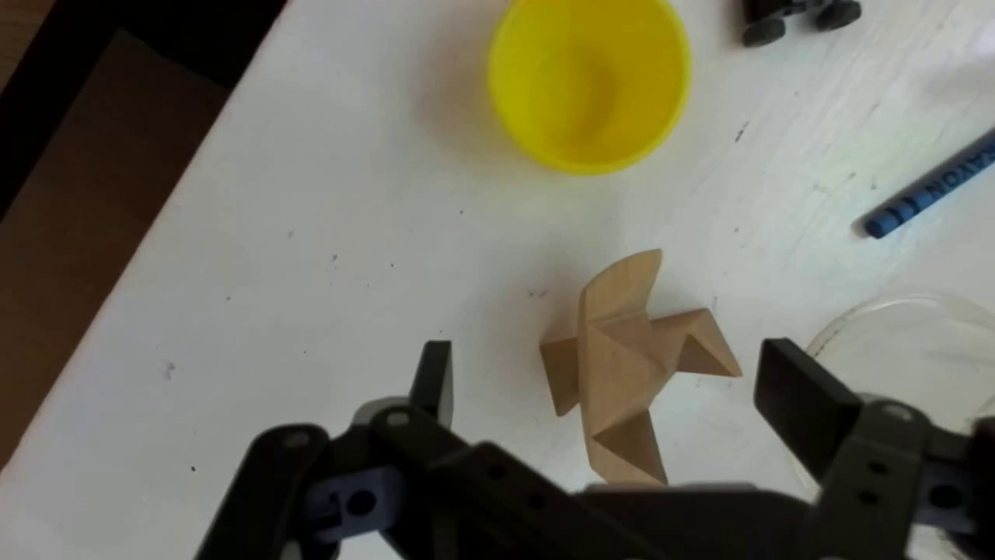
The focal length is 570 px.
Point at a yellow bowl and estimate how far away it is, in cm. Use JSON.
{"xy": [588, 78], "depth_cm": 19.0}
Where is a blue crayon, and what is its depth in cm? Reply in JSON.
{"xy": [899, 211], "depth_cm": 19.5}
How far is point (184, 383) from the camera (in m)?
0.202
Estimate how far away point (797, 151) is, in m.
0.198
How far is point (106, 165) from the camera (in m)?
1.047
